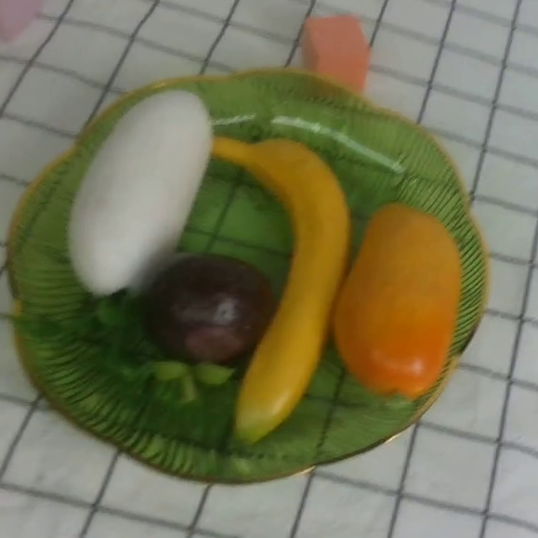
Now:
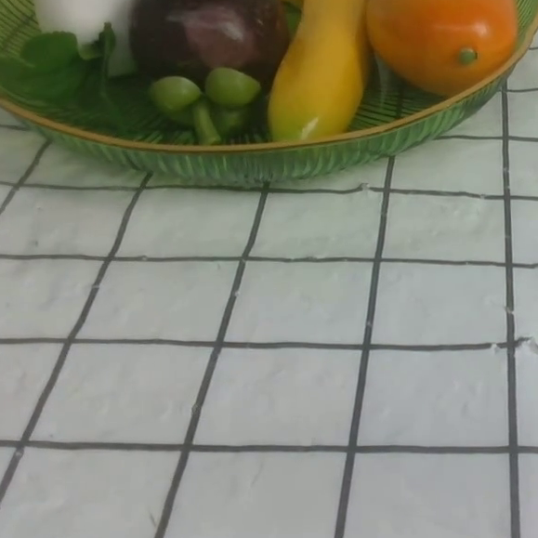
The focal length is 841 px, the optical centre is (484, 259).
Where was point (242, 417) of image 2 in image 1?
out of view
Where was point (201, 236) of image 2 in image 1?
[165, 495]
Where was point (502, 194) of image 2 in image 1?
[397, 490]
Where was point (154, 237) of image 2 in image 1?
[131, 489]
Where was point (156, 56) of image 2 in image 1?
[155, 338]
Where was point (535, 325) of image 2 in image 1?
out of view
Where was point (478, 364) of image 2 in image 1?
out of view
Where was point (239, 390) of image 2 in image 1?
out of view
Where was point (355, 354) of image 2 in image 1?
out of view
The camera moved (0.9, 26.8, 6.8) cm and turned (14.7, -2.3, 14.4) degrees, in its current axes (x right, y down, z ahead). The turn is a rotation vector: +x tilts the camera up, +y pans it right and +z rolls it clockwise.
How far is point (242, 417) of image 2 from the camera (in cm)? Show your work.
In image 1: out of view, so can't triangulate
Depth ≈ 25.9 cm
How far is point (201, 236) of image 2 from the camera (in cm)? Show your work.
In image 1: (165, 495)
Lens distortion: small
Without the rotation = (165, 495) rotated by (-14.7, 2.3, -14.4) degrees = (270, 825)
Disparity in y = 825 - 236 = 589 px
Pixels from centre = 825 - 259 = 566 px
Depth = (focal length × move down - pixels from centre × move ahead) / disparity = (841 × 26.8 - 566 × 6.8) / 589 = (22538.8 - 3848.8) / 589 = 18690 / 589 = 31.7 cm
